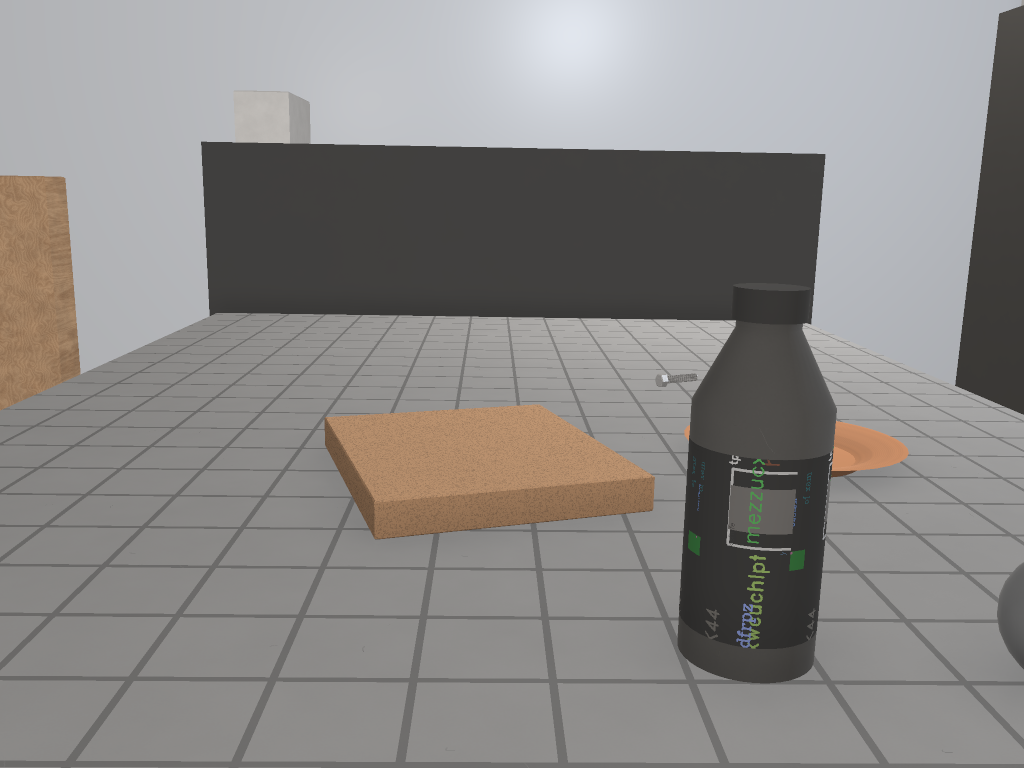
What's the depth to the spot at (703,591)? Use a full sentence.
The photo places the spot at (703,591) at a depth of 0.378 m.
Checking: how far is the bottle @ (757,495) from my camera right now? Use a full sentence.
The camera is separated from the bottle @ (757,495) by 0.358 m.
Looking at this photo, what's the depth of the bolt @ (674,379)? Use a full sentence.
The bolt @ (674,379) sits 0.944 m from the camera.
Give me the range from the camera to the box @ (479,470). Use a full sentence.
The distance between the camera and the box @ (479,470) comes out to 0.572 m.
For this image, is the camera closer to the spot at (692,543) or not, when compared with the spot at (833,750)?
No
Depth reading at the spot at (745,411)? Use a full sentence.
The range from the camera to the spot at (745,411) is 0.355 m.
